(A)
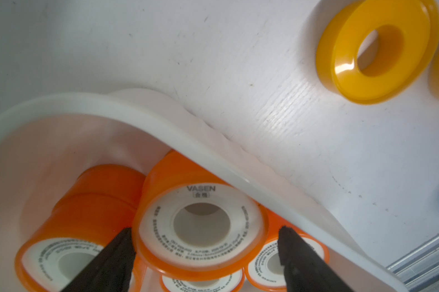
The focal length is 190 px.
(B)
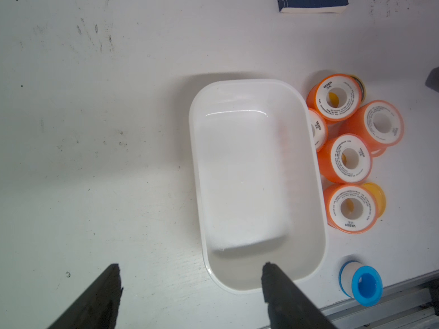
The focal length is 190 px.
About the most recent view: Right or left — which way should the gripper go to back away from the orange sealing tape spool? left
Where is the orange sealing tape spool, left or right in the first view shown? right
